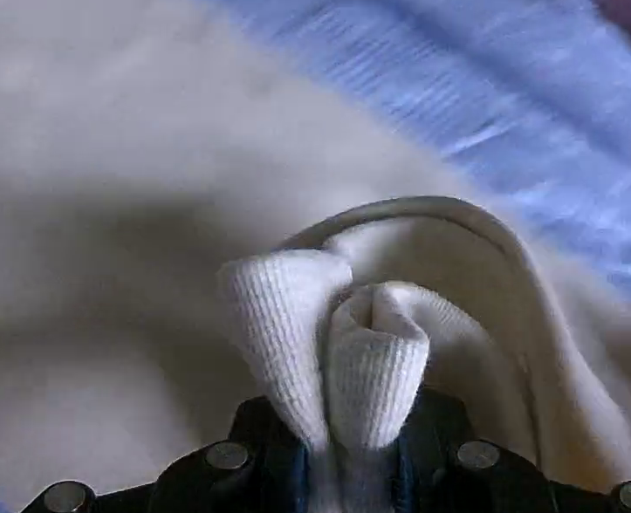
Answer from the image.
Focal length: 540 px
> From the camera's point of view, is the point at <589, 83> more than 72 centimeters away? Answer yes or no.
no
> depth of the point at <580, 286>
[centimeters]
about 24.5 centimeters
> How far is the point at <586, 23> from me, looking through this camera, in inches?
about 15.3 inches
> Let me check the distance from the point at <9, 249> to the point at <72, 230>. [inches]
about 1.0 inches
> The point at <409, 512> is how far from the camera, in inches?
about 3.0 inches
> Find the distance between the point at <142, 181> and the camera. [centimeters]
about 20.6 centimeters
